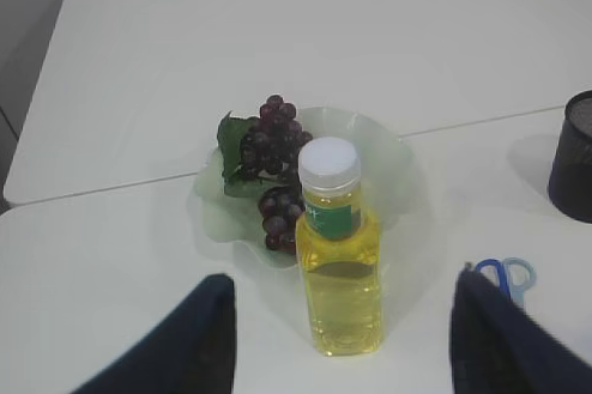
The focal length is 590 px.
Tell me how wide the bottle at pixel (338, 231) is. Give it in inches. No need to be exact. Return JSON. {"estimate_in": 2}
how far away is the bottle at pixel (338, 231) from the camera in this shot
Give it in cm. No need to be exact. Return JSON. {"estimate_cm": 40}
